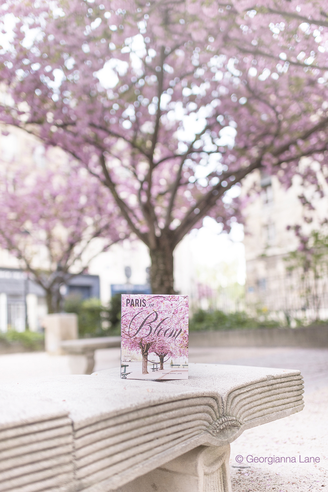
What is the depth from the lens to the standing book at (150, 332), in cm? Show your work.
Edge pixels: (154, 294), (154, 380)
Physical span across the view: about 37.7 cm
Apparent span = 380 - 294 = 86 px
Focal length: about 420 px
Depth = focal length * physical span / apparent span = 420 * 37.7 / 86 = 184.1 cm
